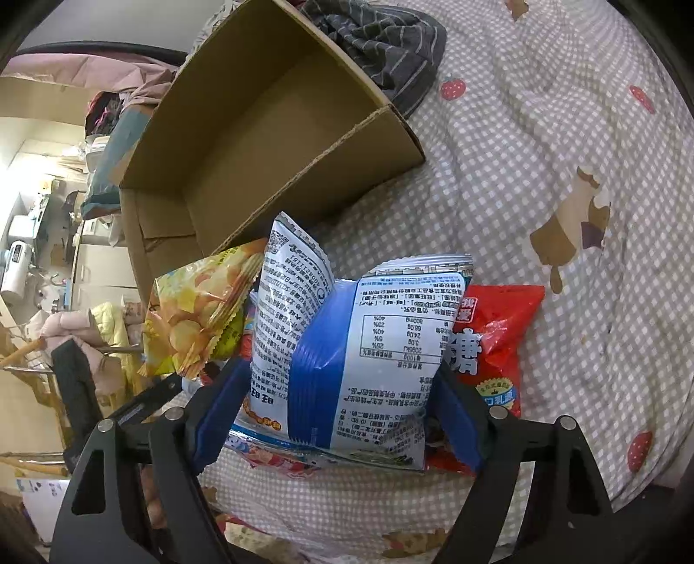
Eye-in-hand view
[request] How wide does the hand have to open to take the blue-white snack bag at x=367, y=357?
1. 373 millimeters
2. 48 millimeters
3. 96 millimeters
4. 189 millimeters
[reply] 2.
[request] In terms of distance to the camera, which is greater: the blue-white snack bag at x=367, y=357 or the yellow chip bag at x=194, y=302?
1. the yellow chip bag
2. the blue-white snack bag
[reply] 1.
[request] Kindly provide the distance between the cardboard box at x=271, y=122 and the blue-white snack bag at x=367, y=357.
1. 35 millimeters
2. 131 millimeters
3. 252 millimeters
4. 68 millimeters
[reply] 3.
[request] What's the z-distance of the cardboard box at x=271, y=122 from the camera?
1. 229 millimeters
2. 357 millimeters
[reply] 1.
